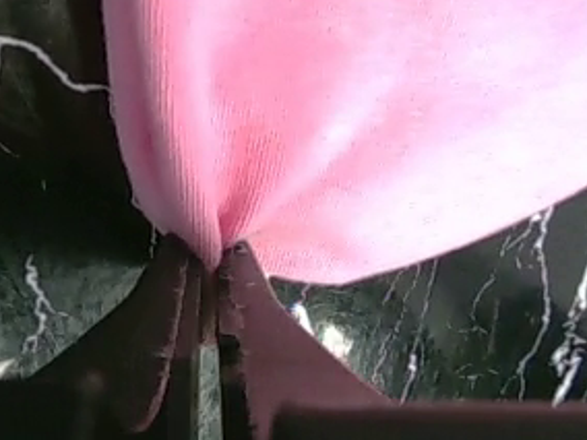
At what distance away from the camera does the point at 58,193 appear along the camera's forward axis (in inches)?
5.09

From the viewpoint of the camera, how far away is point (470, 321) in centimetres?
23.4

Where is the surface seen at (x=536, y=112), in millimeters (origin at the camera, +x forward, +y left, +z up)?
(189, -55, 25)

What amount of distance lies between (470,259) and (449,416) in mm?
184

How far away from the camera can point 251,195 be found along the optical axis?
14.3 centimetres

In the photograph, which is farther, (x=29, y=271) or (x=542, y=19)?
(x=542, y=19)

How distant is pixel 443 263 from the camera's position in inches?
8.27

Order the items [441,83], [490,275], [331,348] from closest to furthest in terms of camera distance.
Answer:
[331,348] → [441,83] → [490,275]

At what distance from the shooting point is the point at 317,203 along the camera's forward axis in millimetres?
159

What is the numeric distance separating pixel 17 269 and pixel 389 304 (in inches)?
3.99

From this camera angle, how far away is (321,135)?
15.0cm

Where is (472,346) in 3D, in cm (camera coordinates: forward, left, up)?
(24.2, -5.1, -3.6)

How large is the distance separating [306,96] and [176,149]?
0.094 feet

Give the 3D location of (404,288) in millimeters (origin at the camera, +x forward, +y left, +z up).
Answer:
(205, -27, -17)

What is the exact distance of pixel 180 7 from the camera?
0.121 m

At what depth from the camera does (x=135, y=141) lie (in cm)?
13.0

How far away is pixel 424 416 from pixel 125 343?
0.059m

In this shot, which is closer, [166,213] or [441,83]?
[166,213]

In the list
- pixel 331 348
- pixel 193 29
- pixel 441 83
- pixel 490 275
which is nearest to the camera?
pixel 331 348

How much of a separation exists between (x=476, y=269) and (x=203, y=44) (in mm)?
121

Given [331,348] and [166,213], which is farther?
[166,213]

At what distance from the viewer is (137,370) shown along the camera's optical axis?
0.087 meters

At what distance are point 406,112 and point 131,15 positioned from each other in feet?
0.215
